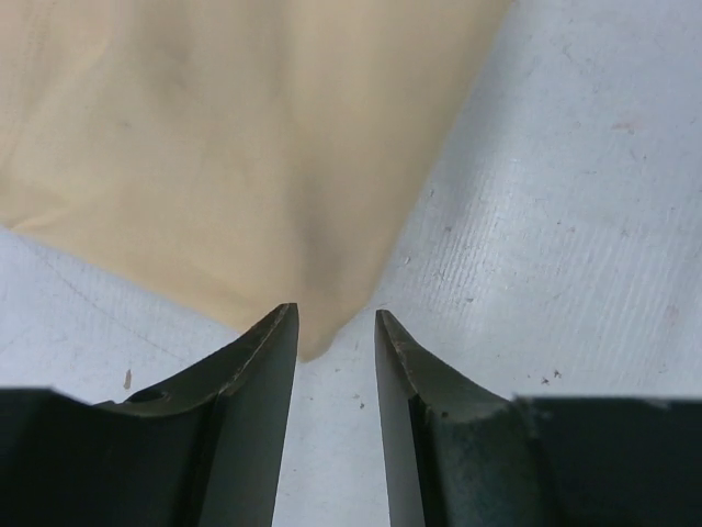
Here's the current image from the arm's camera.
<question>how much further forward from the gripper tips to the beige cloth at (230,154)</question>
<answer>9.3 cm or so.</answer>
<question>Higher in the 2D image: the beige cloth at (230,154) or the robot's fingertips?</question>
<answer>The beige cloth at (230,154) is higher in the 2D image.</answer>
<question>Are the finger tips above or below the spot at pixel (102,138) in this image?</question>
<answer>In the image, the finger tips are below the spot at pixel (102,138).</answer>
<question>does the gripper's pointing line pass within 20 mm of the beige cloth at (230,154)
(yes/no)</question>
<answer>No.</answer>
